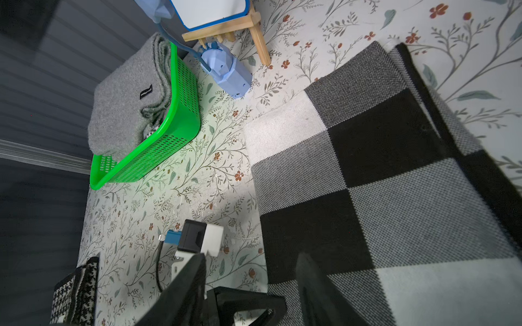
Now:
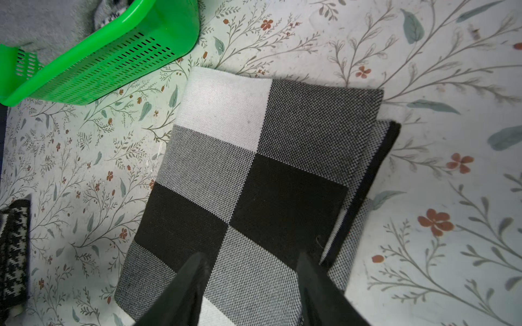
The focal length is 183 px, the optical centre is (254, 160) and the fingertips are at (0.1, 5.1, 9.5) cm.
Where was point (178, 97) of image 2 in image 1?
[191, 165]
